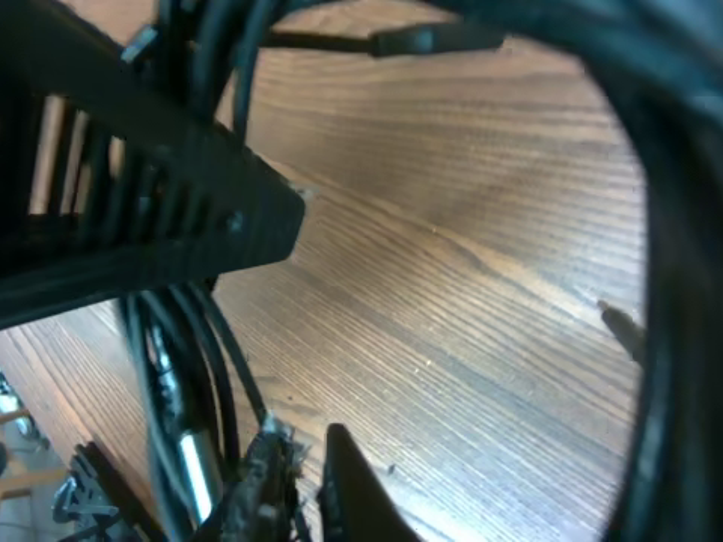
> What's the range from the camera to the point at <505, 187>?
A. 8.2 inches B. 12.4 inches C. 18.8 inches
B
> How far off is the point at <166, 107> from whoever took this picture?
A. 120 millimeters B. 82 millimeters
B
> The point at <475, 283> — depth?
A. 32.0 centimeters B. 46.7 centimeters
A
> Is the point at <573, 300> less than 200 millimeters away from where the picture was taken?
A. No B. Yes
A
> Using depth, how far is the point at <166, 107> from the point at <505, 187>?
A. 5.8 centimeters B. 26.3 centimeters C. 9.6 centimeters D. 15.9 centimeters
B
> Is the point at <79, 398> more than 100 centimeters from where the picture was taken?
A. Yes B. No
B
